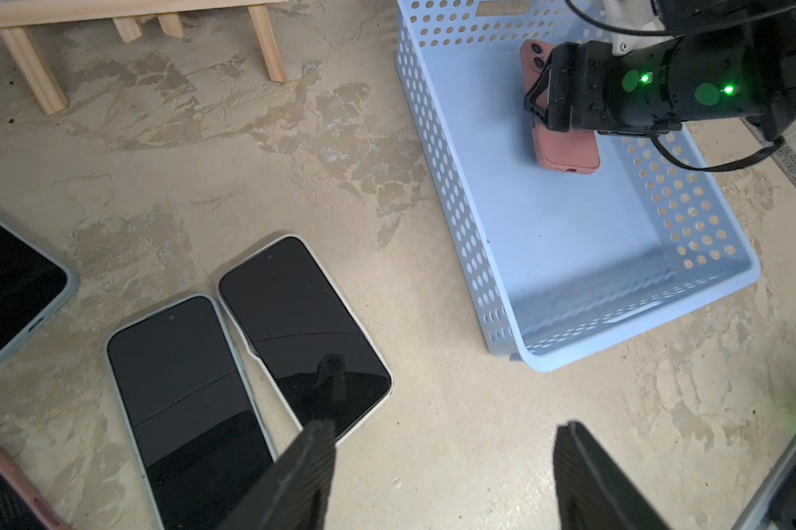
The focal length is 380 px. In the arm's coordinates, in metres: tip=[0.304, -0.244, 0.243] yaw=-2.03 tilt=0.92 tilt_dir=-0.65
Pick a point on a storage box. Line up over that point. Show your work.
Storage box: pixel (589, 237)
Where the gripper would land: (380, 419)
Gap right in the picture ≈ 0.203 m
Gap up in the picture ≈ 0.160 m
Picture right, in the arm's axes = (cos(yaw), sin(yaw)) = (cos(-2.03), sin(-2.03)) = (-0.443, -0.896)
Picture up, in the arm's axes = (-sin(yaw), cos(yaw)) = (0.896, -0.443)
Move = gap right × picture right + gap up × picture up = 0.203 × (-0.443, -0.896) + 0.160 × (0.896, -0.443) = (0.053, -0.253) m
New position = tip + move = (0.304, -0.244) + (0.053, -0.253) = (0.357, -0.497) m
Distance to move = √(0.053² + (-0.253)²) = 0.258 m
Lined up already (within 0.02 m)? 0.258 ≥ 0.02, so no
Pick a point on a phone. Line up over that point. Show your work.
Phone: pixel (564, 151)
Where the gripper would land: (380, 419)
Gap right in the picture ≈ 0.164 m
Gap up in the picture ≈ 0.228 m
Picture right, in the arm's axes = (cos(yaw), sin(yaw)) = (cos(-2.03), sin(-2.03)) = (-0.443, -0.896)
Picture up, in the arm's axes = (-sin(yaw), cos(yaw)) = (0.896, -0.443)
Move = gap right × picture right + gap up × picture up = 0.164 × (-0.443, -0.896) + 0.228 × (0.896, -0.443) = (0.132, -0.248) m
New position = tip + move = (0.304, -0.244) + (0.132, -0.248) = (0.436, -0.492) m
Distance to move = √(0.132² + (-0.248)²) = 0.281 m
Lined up already (within 0.02 m)? 0.281 ≥ 0.02, so no
